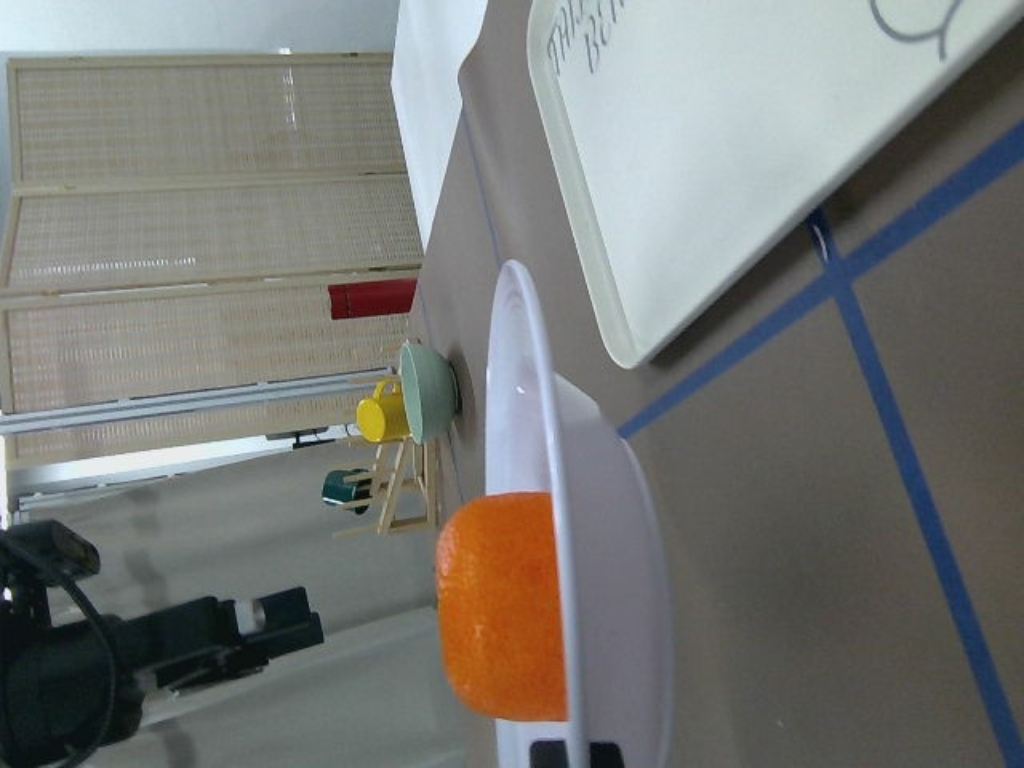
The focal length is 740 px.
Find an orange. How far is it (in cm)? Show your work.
Position in the image: (500, 612)
Endpoints: (491, 496), (507, 719)
Size in pixels = √((507 - 491)² + (719 - 496)²) = 224 px
Actual size ≈ 5.9 cm
Depth = focal length · actual size / size in pixels = 740 · 5.9 / 224 = 19.5 cm
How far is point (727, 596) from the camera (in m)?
0.40
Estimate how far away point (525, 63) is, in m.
0.57
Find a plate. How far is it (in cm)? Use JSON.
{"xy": [549, 440], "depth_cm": 17.0}
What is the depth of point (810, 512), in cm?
32.0
